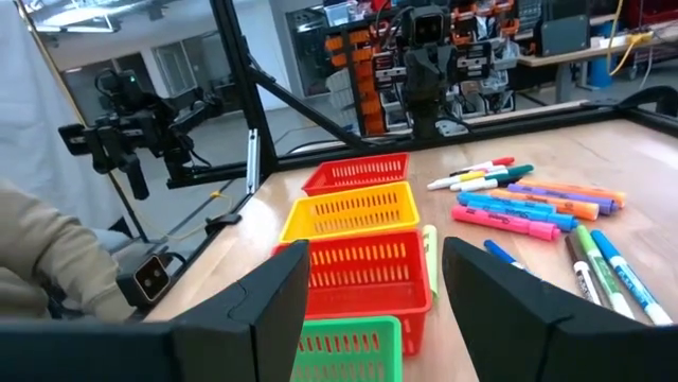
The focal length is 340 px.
camera-to-pixel <376, 173> distance: 0.57 metres
distance camera to pixel <495, 22>: 2.03 metres
estimated depth of pixel <113, 46>: 4.56 metres
pixel <290, 64> range from camera: 5.02 metres
